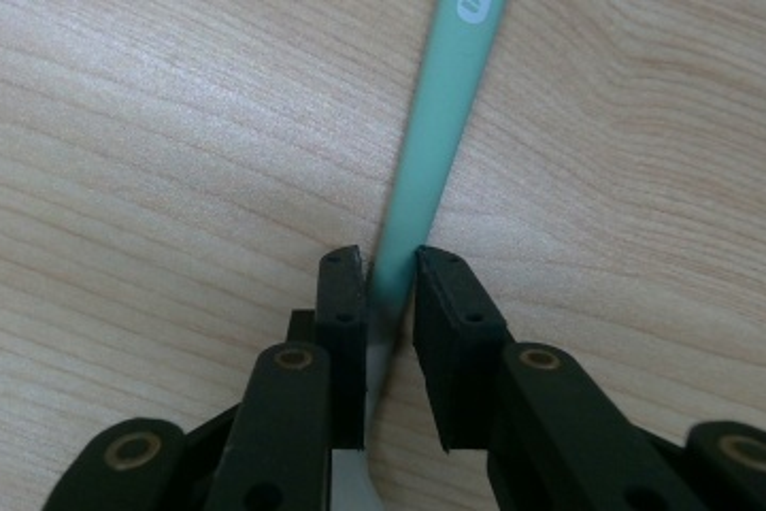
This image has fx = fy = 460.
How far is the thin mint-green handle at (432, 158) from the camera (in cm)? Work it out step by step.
Actual span: about 1.1 cm
Edge pixels: (402, 149), (450, 164)
Span in the image = sqrt((450 - 402)^2 + (164 - 149)^2) = 50 px
Depth = focal length * actual span / span in the image = 460 * 1.1 / 50 = 10.1 cm
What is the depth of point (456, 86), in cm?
10.0
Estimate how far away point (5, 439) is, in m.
0.107
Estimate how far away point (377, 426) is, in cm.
11.4
